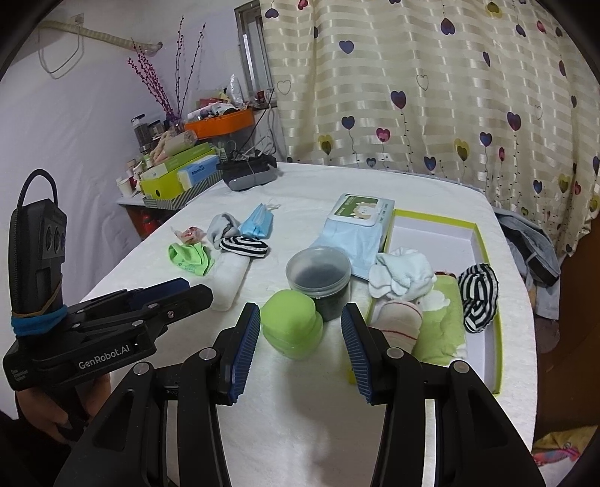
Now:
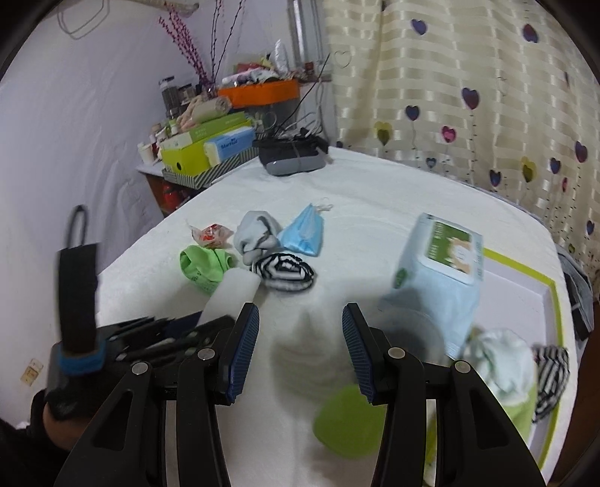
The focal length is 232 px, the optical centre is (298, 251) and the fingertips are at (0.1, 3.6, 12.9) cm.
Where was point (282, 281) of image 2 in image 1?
[242, 253]
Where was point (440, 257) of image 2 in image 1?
[345, 213]
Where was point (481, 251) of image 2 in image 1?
[389, 209]
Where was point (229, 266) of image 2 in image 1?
[205, 253]
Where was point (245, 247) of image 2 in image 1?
[214, 238]
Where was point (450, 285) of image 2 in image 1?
[354, 229]
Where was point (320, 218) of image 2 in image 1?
[270, 214]
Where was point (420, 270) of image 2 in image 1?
[330, 223]
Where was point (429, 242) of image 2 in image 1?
[339, 207]
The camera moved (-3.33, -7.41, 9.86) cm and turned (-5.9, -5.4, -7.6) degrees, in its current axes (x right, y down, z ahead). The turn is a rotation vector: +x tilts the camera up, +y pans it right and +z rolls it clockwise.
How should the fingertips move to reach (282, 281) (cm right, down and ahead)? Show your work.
Match in image 1: (242, 253)
Lens distortion: small
Corrected for the turn = (242, 253) rotated by (5.9, 5.4, 7.6) degrees = (266, 223)
Disparity in y = 223 - 281 = -58 px
Pixels from centre = 223 - 251 = -28 px
Depth = (focal length × move down - pixels from centre × move ahead) / disparity = (232 × (-7.41) - (-28) × 9.86) / (-58) = (-1719.12 - (-276.08)) / (-58) = -1443.04 / (-58) = 24.9 cm
Right of the camera = (x - centre x) × depth / focal length = (282 - 298) × 24.9 / 232 = -1.7 cm
Down from the camera = (y - centre y) × depth / focal length = (281 - 251) × 24.9 / 232 = 3.2 cm
Offset = (right, down, depth) - fingertips = (-1.7, 3.2, 24.9) - (0.1, 3.6, 12.9) = (-1.8, -0.4, 12.0) cm
Between the fingers? no
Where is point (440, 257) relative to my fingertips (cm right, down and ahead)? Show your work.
Match in image 1: (345, 213)
Lens distortion: too large to triangulate
Depth ≈ 18.5 cm
Right of the camera ≈ 13.1 cm
Down from the camera ≈ 0.6 cm
Offset = (right, down, depth) - fingertips = (13.1, 0.6, 18.5) - (0.1, 3.6, 12.9) = (13.0, -3.0, 5.6) cm
Between the fingers? no
